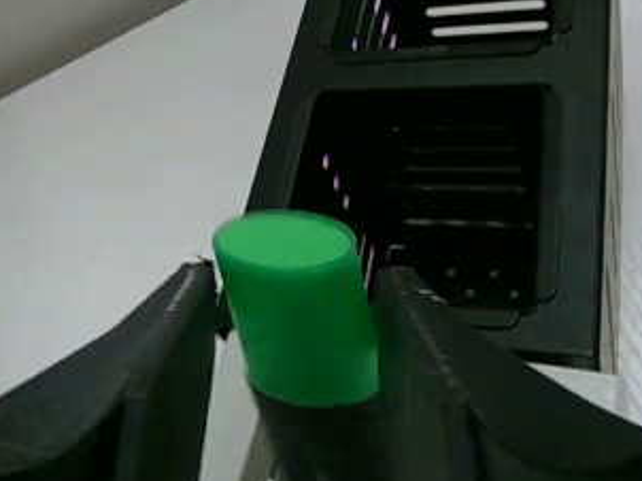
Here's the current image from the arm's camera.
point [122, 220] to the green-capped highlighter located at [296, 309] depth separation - 314 millimetres.
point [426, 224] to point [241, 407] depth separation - 113 millimetres.
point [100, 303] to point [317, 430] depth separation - 274 millimetres.
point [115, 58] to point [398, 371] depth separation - 403 millimetres.
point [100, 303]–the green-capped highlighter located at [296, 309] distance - 310 millimetres.
